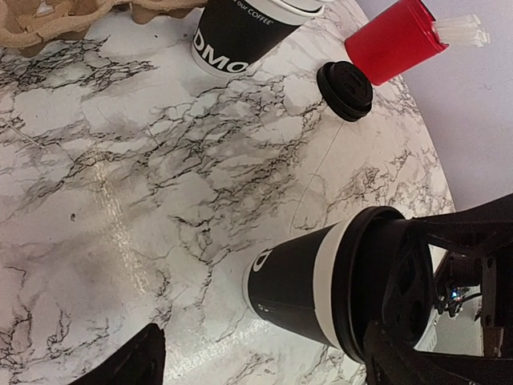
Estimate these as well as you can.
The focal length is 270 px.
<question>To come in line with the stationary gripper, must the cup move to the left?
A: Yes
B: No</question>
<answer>A</answer>
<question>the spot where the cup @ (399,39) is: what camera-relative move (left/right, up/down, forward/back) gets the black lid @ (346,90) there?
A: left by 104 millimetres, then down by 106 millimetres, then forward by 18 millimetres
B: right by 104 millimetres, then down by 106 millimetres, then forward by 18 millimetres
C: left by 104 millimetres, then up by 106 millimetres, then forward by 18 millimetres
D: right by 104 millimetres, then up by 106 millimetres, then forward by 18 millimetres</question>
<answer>D</answer>
